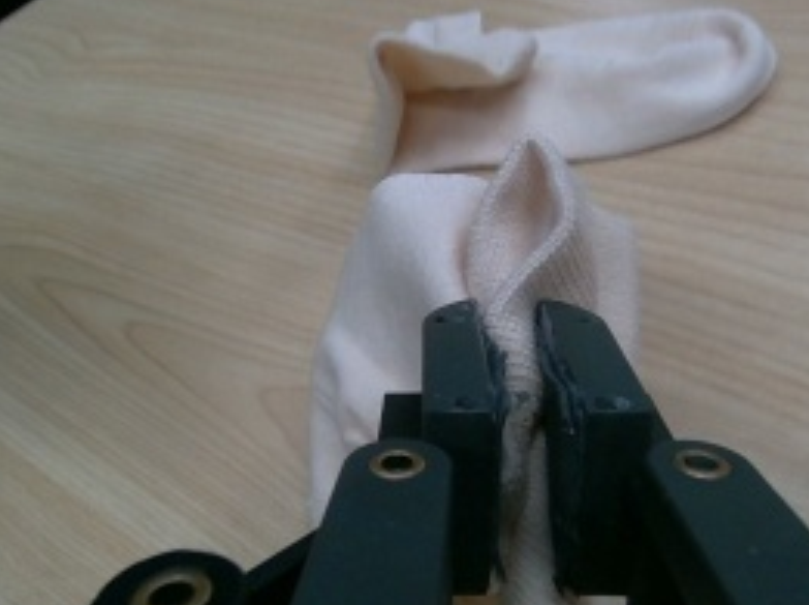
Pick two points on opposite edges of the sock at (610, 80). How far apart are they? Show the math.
Physical span ≈ 12.5 cm
Endpoints: (379, 97), (774, 68)
Span in pixels = √((774 - 379)² + (97 - 68)²) = 396 px
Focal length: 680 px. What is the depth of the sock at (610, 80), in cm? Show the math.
Distance = focal length × physical span / span in pixels = 680 × 12.5 / 396 = 21.5 cm
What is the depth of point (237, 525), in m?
0.162
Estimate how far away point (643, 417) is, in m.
0.077
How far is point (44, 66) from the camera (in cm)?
34.5
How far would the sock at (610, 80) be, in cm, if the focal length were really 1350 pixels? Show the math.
Distance = focal length × physical span / span in pixels = 1350 × 12.5 / 396 = 42.6 cm
